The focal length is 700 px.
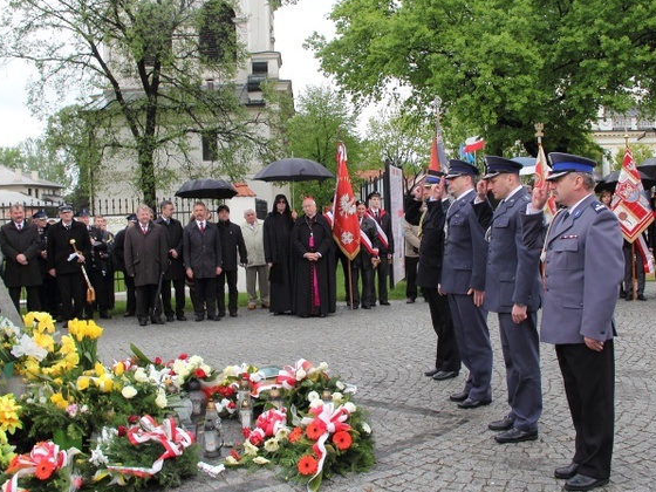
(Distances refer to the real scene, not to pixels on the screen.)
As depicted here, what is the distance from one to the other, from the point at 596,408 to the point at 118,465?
3005 mm

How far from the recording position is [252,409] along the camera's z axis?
19.5 feet

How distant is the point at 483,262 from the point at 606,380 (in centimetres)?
208

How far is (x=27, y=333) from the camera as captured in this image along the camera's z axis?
225 inches

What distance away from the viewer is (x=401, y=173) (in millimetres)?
14638

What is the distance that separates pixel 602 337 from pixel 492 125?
83.9 ft

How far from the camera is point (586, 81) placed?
26.1 metres

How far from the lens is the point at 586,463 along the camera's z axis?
4349mm

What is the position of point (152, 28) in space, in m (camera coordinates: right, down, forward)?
(-5.08, -6.30, 20.54)

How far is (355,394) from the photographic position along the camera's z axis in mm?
6755

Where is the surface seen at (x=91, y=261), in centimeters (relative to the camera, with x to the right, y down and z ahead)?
(-442, 30, 1318)

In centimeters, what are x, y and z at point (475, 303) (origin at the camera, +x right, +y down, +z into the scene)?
(132, 52, 632)

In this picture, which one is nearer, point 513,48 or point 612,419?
point 612,419

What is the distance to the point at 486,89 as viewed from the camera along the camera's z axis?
26107 millimetres

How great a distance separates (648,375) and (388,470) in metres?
3.79

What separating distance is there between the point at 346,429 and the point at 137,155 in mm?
18654

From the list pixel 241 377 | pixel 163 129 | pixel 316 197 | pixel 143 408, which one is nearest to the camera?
pixel 143 408

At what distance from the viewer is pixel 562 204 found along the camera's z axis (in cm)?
470

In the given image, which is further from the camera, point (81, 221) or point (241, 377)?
point (81, 221)

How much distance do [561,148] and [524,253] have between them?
2661 centimetres

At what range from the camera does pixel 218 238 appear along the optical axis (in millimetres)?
12979

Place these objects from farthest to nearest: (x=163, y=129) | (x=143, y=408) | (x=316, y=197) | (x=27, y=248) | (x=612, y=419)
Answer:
(x=316, y=197) > (x=163, y=129) > (x=27, y=248) > (x=143, y=408) > (x=612, y=419)

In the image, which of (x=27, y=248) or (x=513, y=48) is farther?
(x=513, y=48)
